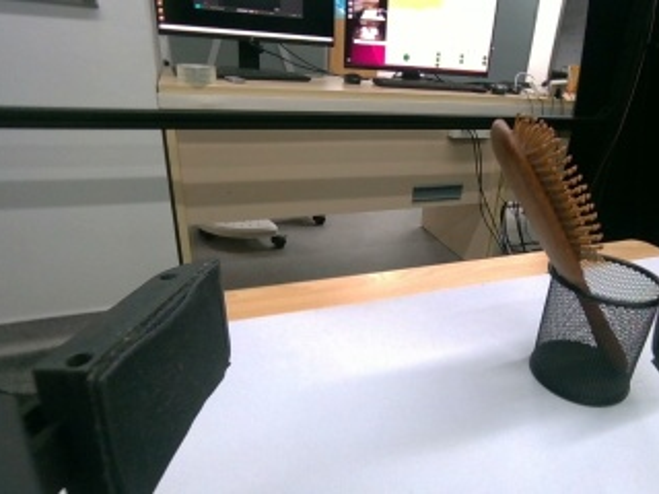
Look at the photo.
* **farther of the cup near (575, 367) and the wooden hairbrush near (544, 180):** The cup.
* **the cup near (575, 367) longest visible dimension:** 0.123 m.
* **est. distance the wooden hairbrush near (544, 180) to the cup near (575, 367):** 0.158 m.
